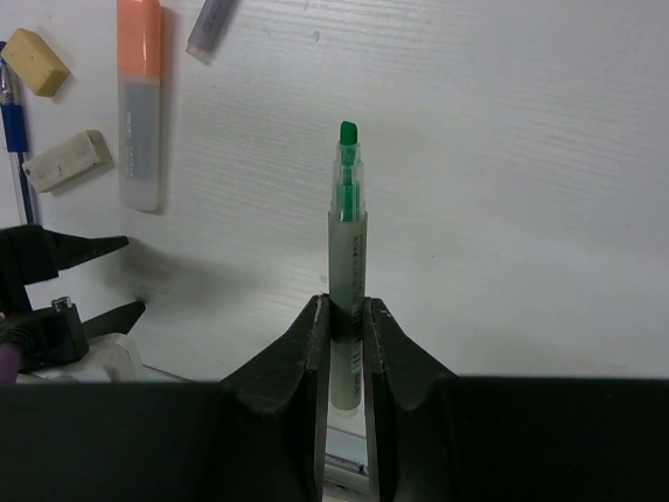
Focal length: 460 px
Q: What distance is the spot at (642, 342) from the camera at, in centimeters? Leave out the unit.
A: 23.1
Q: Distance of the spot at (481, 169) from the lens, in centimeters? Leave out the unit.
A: 23.2
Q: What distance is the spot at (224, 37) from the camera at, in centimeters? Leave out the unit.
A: 24.9
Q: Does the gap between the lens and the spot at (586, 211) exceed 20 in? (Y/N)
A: N
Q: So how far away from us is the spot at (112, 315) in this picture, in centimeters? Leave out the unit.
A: 27.1
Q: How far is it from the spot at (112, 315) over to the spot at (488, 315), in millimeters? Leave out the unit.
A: 214
